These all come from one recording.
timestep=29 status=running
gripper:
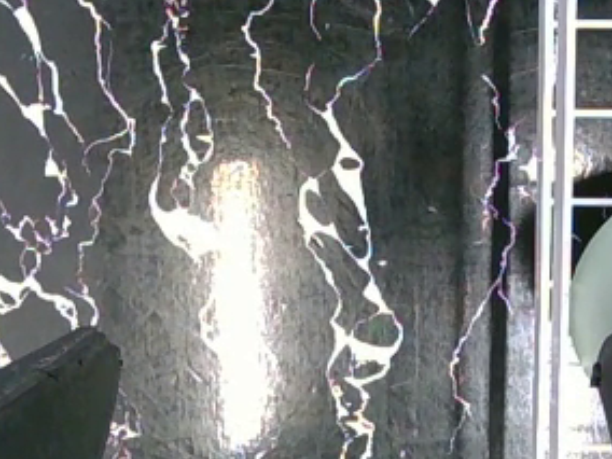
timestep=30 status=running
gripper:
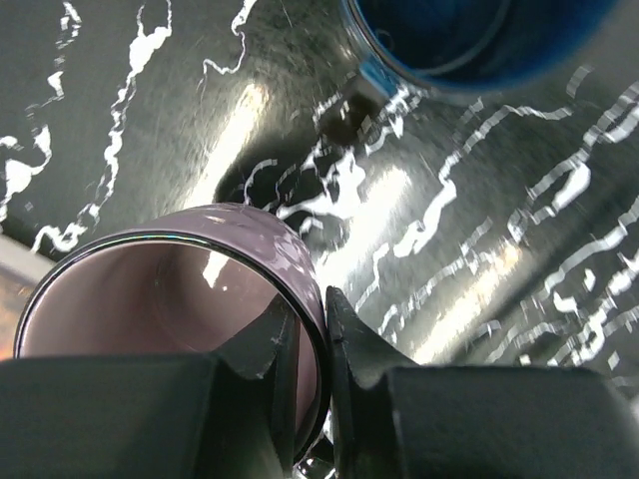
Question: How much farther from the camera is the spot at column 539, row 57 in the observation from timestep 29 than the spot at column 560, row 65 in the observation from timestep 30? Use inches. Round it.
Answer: 3 in

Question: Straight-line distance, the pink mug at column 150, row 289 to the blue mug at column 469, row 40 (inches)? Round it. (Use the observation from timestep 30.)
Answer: 8 in

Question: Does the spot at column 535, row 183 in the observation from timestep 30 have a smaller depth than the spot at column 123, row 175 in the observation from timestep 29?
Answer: yes

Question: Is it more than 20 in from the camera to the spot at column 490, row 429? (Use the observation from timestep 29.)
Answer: no

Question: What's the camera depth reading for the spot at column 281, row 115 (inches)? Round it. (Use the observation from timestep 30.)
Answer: 8 in

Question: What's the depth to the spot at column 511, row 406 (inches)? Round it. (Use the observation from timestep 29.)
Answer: 12 in

